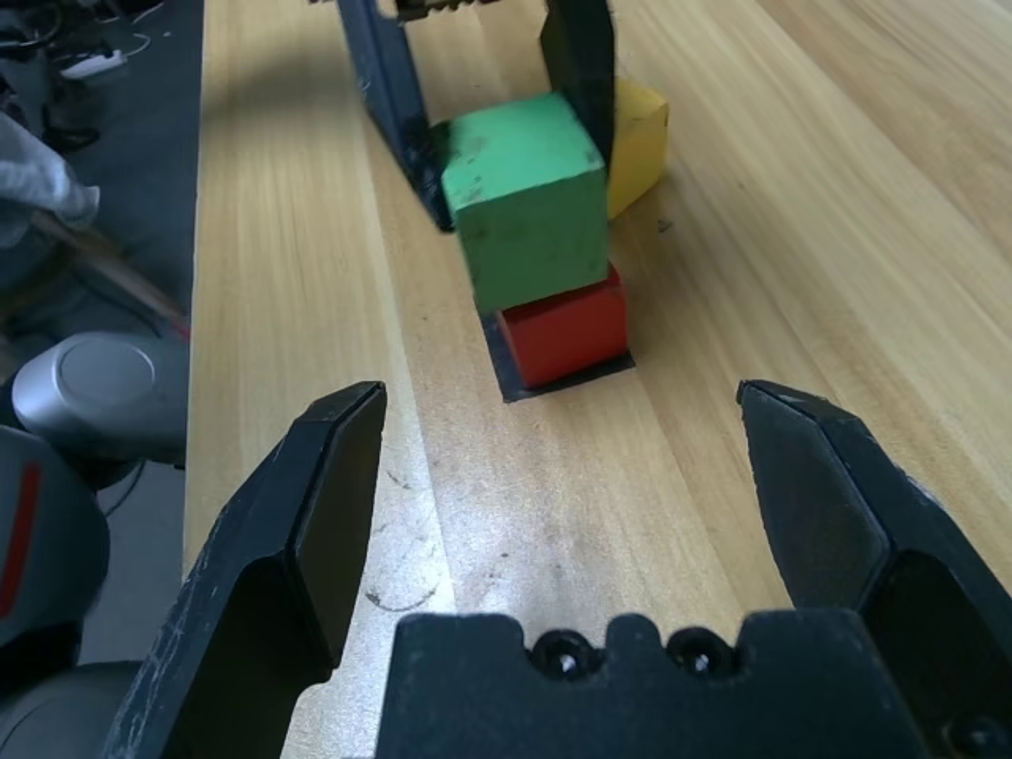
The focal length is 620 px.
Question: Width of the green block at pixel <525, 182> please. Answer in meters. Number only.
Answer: 0.040

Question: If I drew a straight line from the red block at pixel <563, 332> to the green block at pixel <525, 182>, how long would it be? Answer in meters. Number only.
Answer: 0.063

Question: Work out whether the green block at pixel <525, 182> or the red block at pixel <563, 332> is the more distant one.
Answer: red block

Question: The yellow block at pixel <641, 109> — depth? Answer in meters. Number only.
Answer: 0.240

